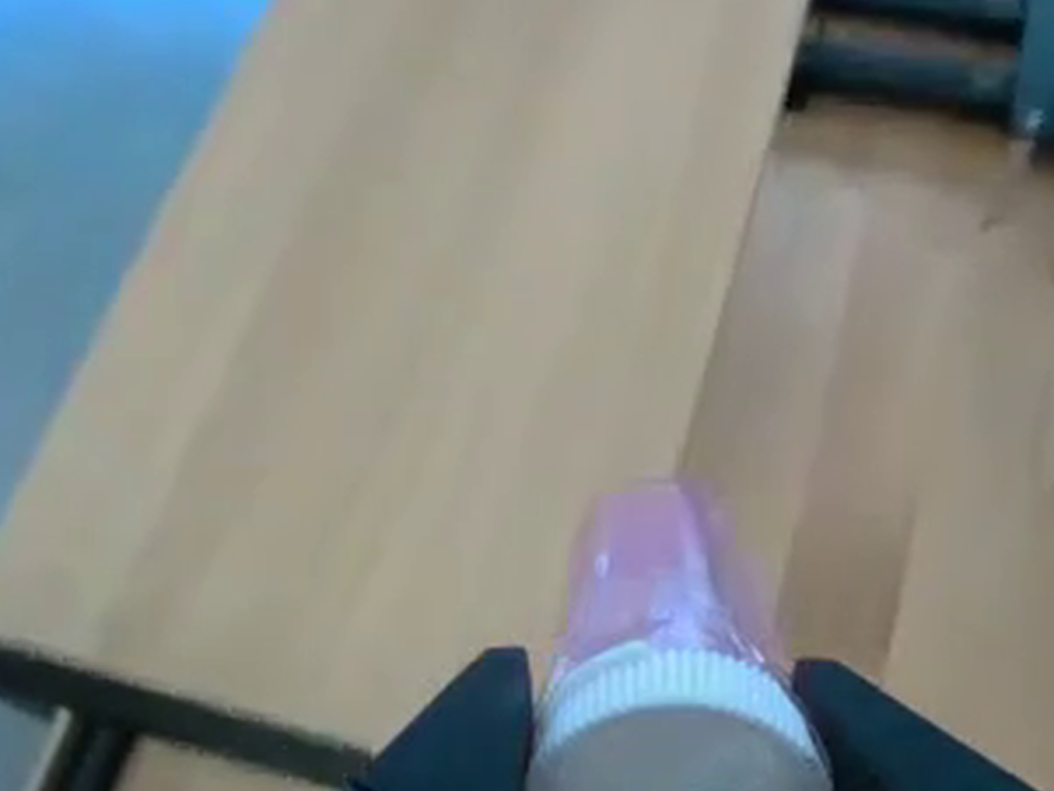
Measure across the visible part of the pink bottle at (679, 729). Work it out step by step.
Actual size ≈ 2.1 cm
Edge pixels: (541, 729), (810, 729)
Size in the image = 810 - 541 = 269 px
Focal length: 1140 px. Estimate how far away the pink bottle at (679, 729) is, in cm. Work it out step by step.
Distance from the camera = focal length · actual size / size in the image = 1140 · 2.1 / 269 = 8.9 cm
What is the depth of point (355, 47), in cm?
41.5
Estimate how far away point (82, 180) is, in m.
1.685
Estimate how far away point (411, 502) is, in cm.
33.9
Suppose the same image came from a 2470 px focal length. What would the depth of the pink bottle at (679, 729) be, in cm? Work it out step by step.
Distance from the camera = focal length · actual size / size in the image = 2470 · 2.1 / 269 = 19.3 cm
